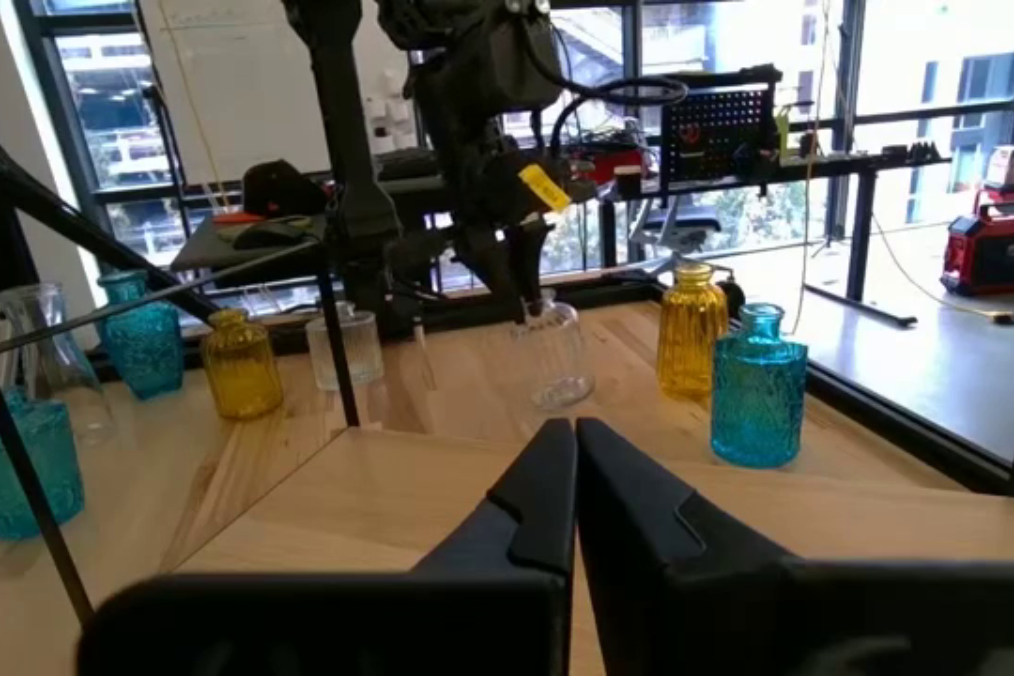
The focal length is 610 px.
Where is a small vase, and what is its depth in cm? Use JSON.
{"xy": [757, 359], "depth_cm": 41.8}
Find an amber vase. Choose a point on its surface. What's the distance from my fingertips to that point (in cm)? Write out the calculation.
Where the fingertips would meet: pixel (576, 444), depth ≈ 10.9 cm
Amber vase: pixel (695, 299), depth ≈ 53.2 cm
Ahead = object depth - fingertip depth = 53.2 - 10.9 = 42.3 cm
Right of the fingertips ≈ 14.4 cm
Down from the fingertips ≈ -5.4 cm
Distance = √(ahead² + right² + down²) = √(42.3² + 14.4² + (-5.4)²) = 45.0 cm
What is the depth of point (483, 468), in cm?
37.9
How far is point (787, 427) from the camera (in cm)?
43.1
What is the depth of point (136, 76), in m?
2.977
